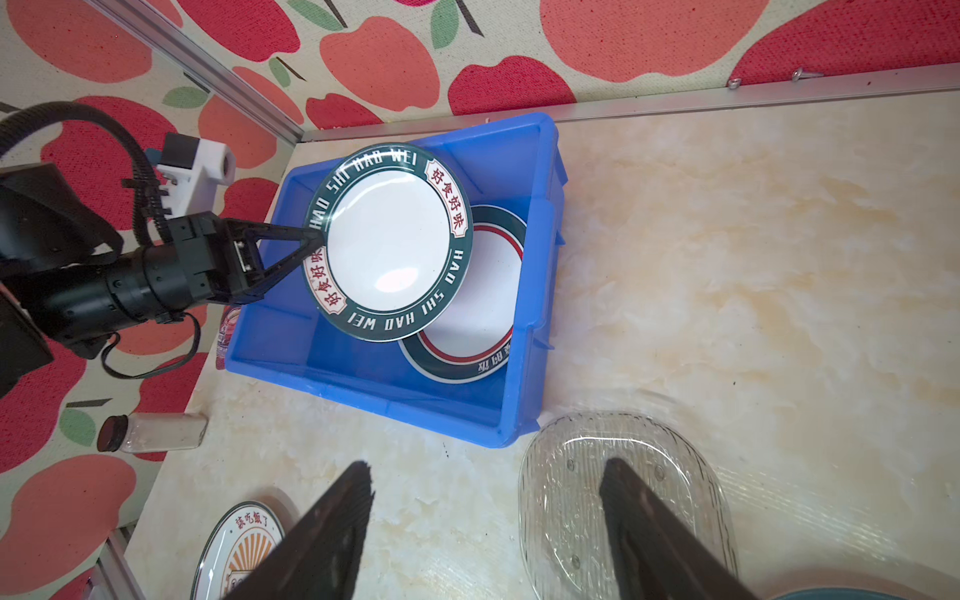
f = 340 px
Work out how far the gripper fingertips are from the blue plastic bin @ (288, 348). Answer in cm. Return JSON.
=> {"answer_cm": 42.5}
